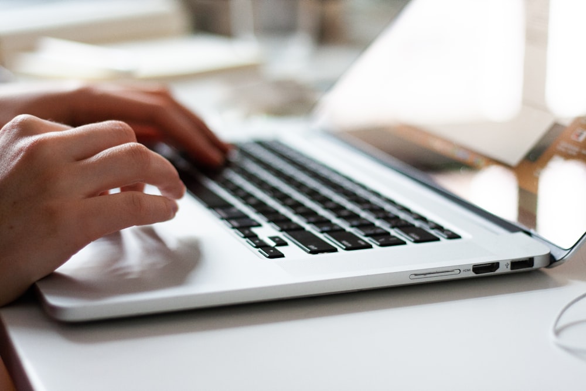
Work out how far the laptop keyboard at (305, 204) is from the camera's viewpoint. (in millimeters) 588 mm.
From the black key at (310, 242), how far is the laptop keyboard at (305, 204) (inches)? 2.9 in.
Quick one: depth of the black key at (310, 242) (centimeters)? 51.6 cm.
